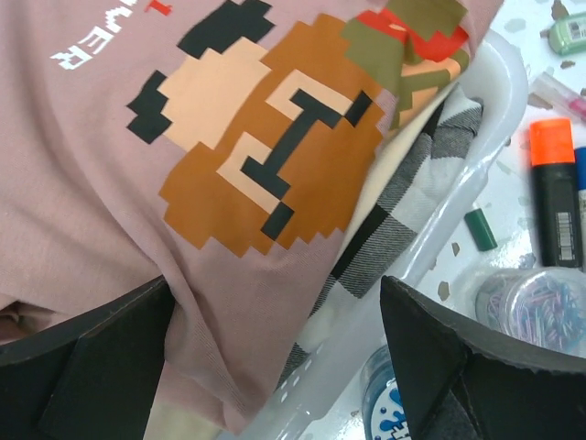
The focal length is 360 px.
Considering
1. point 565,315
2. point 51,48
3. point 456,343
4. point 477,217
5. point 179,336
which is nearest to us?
point 456,343

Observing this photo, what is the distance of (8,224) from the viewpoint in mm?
129

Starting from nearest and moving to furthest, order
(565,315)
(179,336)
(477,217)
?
1. (179,336)
2. (565,315)
3. (477,217)

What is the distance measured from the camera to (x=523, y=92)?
0.167 m

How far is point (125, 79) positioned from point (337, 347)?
0.153 m

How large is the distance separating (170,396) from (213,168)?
0.093 m

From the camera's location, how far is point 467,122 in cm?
16.5

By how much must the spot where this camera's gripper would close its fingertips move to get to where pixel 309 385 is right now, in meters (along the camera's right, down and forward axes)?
(0.013, 0.053, 0.022)

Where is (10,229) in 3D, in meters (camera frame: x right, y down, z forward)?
(-0.105, 0.002, 0.128)

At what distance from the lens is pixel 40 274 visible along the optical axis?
5.06 inches

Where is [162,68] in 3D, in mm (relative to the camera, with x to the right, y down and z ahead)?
(-58, -66, 150)

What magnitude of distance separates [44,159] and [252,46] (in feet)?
0.308

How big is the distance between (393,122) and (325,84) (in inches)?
1.33

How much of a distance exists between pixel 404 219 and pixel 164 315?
0.355 feet

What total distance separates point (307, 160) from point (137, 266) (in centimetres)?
7.5

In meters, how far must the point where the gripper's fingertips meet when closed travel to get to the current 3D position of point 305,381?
0.058

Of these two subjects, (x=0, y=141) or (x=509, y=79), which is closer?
(x=0, y=141)

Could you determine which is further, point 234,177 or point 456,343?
point 234,177

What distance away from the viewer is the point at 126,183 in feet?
0.451

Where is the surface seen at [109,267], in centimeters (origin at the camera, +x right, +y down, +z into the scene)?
(-7.1, 1.6, 13.2)

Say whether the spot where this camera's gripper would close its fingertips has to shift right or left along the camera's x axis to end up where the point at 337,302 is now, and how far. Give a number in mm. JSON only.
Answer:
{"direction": "right", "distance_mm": 26}

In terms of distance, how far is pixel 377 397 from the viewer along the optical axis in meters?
0.197

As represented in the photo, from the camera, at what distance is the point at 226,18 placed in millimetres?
154

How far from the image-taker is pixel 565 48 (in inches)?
10.38

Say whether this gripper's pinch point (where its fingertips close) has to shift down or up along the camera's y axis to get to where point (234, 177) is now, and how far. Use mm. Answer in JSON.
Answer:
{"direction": "up", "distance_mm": 42}

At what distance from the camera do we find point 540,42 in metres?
0.273
